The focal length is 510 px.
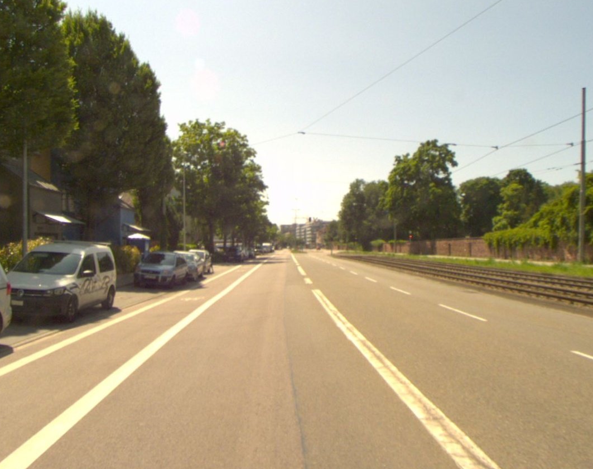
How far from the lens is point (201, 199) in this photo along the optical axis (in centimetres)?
5085

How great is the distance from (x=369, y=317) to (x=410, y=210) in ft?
215

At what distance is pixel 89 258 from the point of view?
12388 mm

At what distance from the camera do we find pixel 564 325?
34.4 ft

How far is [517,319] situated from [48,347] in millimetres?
9419

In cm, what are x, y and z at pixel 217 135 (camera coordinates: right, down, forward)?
(-847, -1015, 5222)

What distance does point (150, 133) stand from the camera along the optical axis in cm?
2570

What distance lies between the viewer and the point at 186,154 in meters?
46.0

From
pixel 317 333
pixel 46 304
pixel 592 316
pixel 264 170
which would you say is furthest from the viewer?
pixel 264 170

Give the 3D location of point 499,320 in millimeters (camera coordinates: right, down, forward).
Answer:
(4157, 1804, 11016)

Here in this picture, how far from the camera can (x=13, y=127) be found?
14.5 m

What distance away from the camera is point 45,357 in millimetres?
8019

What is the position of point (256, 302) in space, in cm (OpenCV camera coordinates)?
(-118, 188, 1391)

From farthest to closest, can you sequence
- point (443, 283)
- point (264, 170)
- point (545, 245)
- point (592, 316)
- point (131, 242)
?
point (264, 170) → point (545, 245) → point (131, 242) → point (443, 283) → point (592, 316)

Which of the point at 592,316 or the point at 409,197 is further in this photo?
the point at 409,197

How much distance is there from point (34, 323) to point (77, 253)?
1.95 metres

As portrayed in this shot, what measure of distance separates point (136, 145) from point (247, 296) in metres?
12.2

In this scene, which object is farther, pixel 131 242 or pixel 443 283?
pixel 131 242

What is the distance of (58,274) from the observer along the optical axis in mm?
12631

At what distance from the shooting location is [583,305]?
44.7ft

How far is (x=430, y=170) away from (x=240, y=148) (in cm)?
3359

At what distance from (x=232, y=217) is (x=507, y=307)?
51.9m
